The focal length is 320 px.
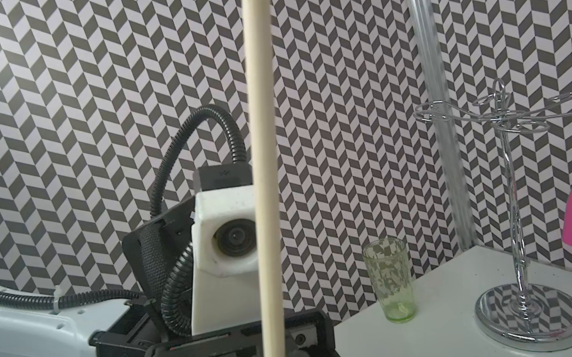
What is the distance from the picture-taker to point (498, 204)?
0.720 metres

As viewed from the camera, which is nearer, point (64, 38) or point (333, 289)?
point (64, 38)

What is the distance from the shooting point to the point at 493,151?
0.697 metres

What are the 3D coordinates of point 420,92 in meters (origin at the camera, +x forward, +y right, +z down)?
(0.803, 0.317, -0.191)

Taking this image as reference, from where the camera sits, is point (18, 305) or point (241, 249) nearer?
point (241, 249)

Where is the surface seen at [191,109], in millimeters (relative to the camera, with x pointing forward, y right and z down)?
(592, -181, -122)

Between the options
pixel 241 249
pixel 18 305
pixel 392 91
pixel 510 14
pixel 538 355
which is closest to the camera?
pixel 241 249

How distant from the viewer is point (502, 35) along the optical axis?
0.617m

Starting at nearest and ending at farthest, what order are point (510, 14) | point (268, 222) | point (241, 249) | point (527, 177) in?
point (268, 222)
point (241, 249)
point (510, 14)
point (527, 177)

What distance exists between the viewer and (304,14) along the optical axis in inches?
26.20

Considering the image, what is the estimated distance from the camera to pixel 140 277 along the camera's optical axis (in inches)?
9.04

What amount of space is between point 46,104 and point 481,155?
85.1cm

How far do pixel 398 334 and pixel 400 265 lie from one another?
0.110 meters

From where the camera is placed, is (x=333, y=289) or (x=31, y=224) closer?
(x=31, y=224)

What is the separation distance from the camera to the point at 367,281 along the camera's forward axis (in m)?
0.781

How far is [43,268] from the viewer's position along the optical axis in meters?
0.514

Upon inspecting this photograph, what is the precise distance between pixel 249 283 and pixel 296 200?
544 mm

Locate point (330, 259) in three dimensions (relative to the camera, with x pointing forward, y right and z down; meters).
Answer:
(0.735, 0.100, 0.177)

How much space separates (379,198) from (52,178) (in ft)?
2.241

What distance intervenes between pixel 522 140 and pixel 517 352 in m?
0.372

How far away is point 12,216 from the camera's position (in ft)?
1.617

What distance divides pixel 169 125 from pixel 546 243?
76.5cm

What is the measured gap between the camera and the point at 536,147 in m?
0.638
